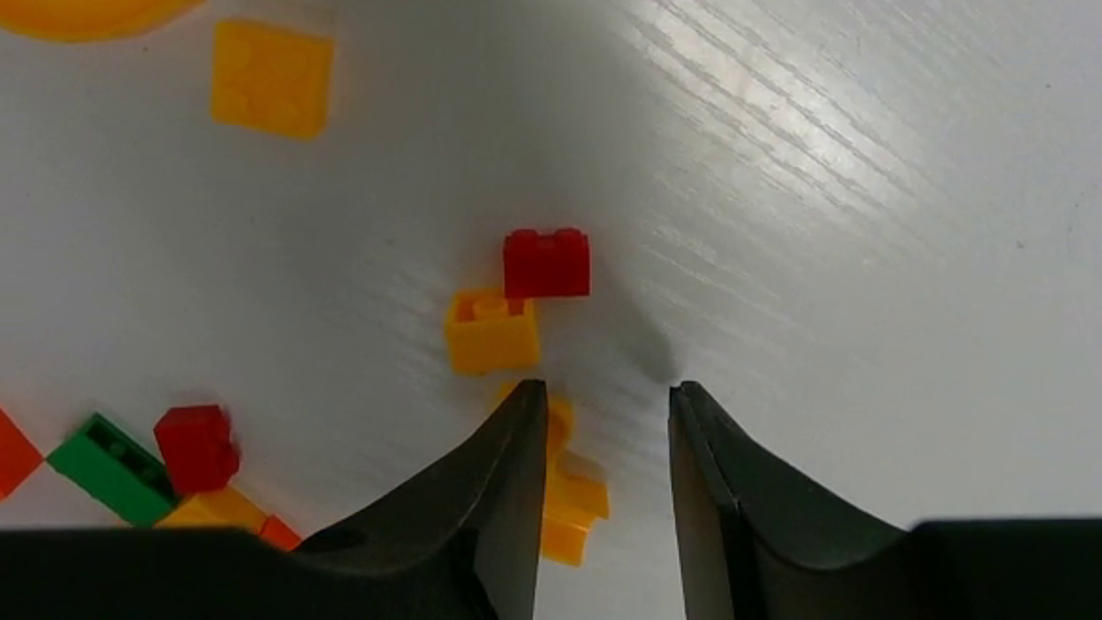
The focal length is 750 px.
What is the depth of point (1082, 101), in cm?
14.1
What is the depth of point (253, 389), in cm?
14.9
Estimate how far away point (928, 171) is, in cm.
14.4
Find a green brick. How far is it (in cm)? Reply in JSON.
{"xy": [99, 457], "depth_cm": 14.4}
